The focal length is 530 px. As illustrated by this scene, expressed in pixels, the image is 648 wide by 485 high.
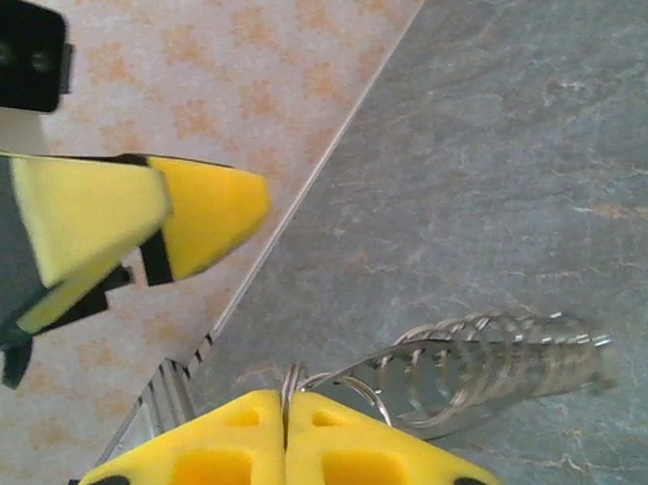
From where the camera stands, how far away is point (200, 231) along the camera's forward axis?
226 mm

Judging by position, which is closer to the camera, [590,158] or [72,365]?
[590,158]

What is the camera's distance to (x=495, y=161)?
0.461 meters

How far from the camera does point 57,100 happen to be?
21.4cm

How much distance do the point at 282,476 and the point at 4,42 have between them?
0.646ft

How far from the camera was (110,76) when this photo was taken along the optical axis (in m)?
0.628

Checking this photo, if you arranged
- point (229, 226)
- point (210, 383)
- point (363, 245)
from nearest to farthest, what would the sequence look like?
point (229, 226), point (363, 245), point (210, 383)

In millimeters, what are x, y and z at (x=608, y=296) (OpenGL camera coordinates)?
(176, -33, -340)

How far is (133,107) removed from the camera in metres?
0.651

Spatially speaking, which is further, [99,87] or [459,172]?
[99,87]

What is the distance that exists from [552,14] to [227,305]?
20.54 inches

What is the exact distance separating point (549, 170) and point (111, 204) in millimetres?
363

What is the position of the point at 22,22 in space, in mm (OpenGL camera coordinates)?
(-116, 85, -191)

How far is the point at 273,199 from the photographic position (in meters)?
0.779

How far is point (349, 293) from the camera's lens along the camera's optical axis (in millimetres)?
531

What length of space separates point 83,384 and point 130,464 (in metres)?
0.775

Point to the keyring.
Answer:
(475, 366)

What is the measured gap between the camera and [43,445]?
2.483 feet
